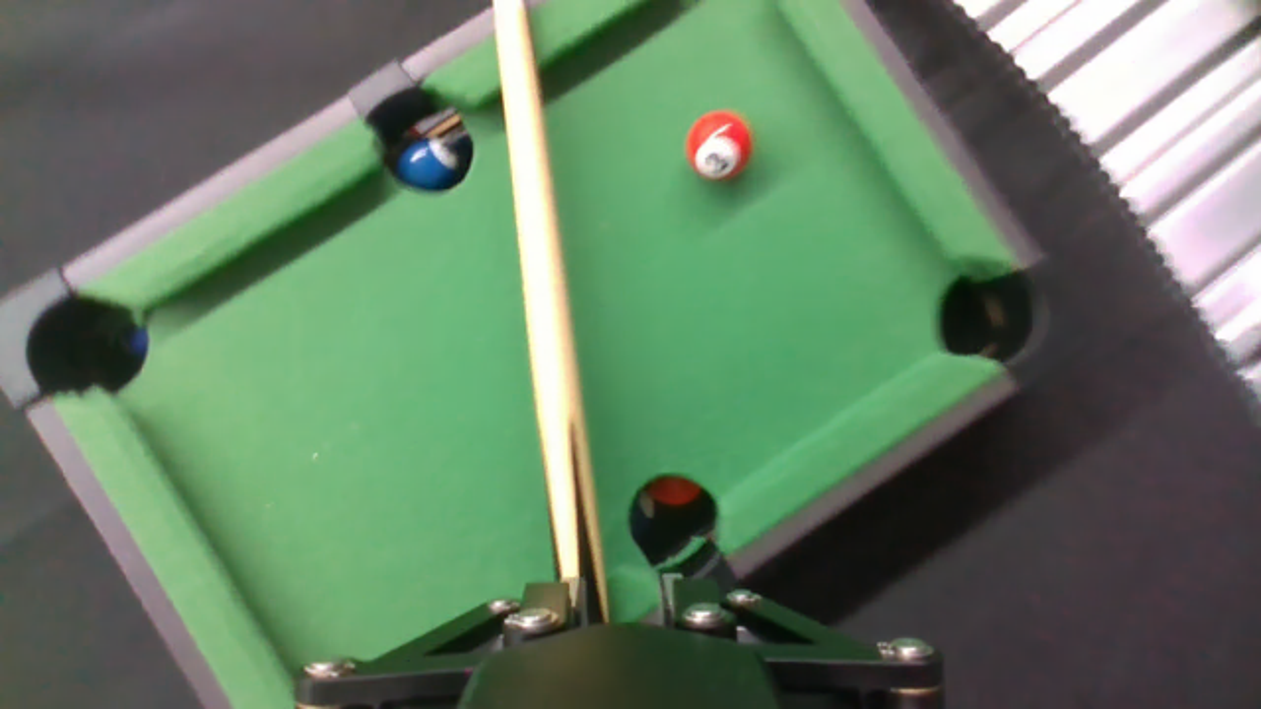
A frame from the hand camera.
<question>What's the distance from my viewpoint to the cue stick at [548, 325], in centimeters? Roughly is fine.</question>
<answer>About 31 centimeters.</answer>
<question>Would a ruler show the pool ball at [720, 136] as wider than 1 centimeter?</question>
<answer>Yep.</answer>
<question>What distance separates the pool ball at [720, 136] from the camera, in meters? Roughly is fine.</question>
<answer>About 0.32 meters.</answer>
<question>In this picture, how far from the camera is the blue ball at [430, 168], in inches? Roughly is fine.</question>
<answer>About 13 inches.</answer>
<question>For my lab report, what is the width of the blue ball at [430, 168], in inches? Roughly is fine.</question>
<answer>About 1 inch.</answer>
